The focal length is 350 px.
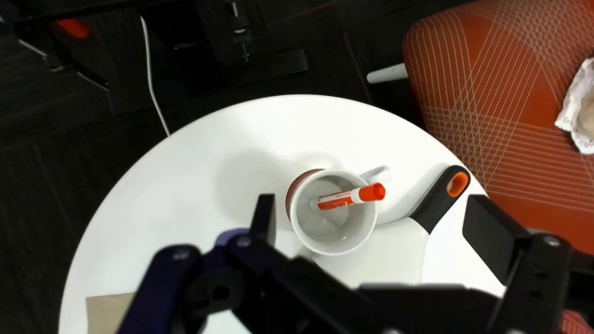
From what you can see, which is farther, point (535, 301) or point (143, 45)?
point (143, 45)

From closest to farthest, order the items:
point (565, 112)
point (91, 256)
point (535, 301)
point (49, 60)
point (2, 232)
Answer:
point (535, 301) → point (49, 60) → point (91, 256) → point (565, 112) → point (2, 232)

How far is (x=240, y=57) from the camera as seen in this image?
117.9cm

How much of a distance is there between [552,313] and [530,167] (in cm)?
94.6

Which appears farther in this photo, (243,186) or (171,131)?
(171,131)

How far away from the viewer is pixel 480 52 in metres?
0.85

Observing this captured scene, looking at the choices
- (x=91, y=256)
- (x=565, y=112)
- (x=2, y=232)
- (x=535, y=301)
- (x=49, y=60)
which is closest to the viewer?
(x=535, y=301)

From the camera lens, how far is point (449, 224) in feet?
1.62

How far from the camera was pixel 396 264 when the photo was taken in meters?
0.46

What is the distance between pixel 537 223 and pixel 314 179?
0.77 m

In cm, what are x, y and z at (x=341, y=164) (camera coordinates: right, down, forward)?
(6.0, -0.3, 46.9)

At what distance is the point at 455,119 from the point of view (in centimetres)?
84.6

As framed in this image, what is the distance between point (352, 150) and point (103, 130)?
916mm

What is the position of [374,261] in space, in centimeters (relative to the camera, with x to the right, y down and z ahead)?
(10.1, 12.3, 45.2)

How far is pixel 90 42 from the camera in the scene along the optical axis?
1081 mm

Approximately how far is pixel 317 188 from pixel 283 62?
2.777 feet

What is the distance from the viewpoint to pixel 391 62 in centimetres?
124.6

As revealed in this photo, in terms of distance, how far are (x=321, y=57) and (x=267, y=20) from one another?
0.723 feet

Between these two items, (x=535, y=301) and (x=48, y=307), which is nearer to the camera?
(x=535, y=301)

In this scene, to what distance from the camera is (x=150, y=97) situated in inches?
43.28

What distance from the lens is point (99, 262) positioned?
16.73 inches

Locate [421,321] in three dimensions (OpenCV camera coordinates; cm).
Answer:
(2.9, 3.7, 8.2)

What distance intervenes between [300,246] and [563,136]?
0.81m
